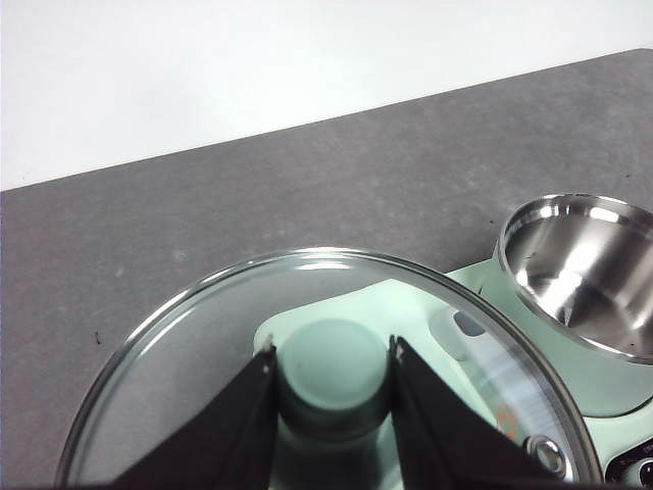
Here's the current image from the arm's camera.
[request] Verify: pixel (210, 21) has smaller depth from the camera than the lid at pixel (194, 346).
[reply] no
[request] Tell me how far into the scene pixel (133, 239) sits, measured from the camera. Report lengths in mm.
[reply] 545
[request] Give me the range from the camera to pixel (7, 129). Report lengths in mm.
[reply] 551
